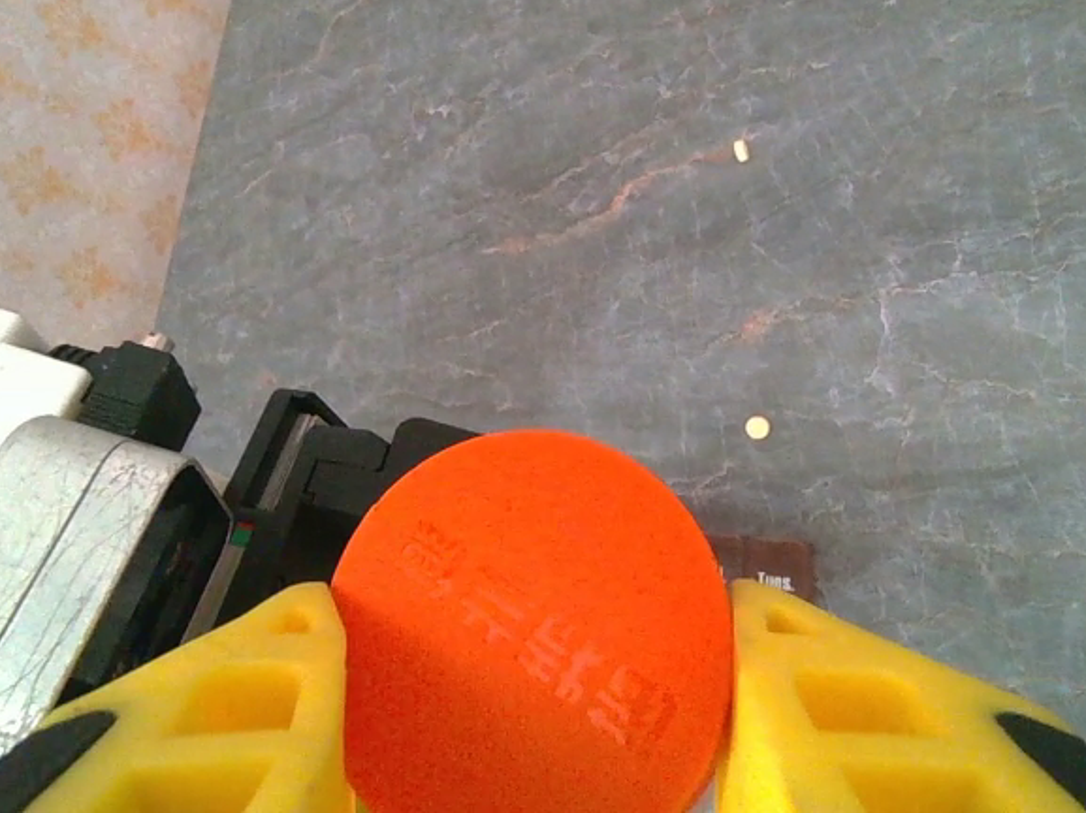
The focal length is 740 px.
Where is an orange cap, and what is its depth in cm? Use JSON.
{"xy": [531, 591], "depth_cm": 7.9}
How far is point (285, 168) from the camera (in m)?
0.60
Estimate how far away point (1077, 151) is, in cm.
31.7
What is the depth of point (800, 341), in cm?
36.6
